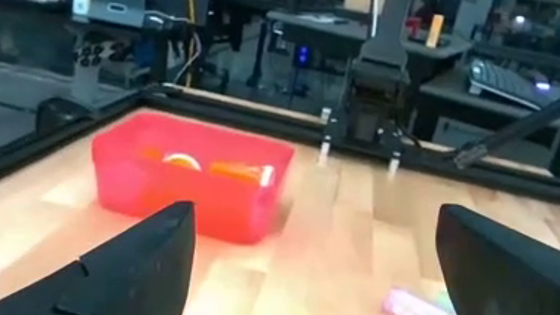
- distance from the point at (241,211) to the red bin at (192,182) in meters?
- about 0.051 m
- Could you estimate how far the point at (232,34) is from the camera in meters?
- about 3.363 m
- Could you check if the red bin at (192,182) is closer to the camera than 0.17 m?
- nope
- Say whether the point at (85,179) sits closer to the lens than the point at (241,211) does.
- nope
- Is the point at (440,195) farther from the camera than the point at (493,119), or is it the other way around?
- the point at (493,119)
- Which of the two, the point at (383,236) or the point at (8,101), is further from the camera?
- the point at (8,101)
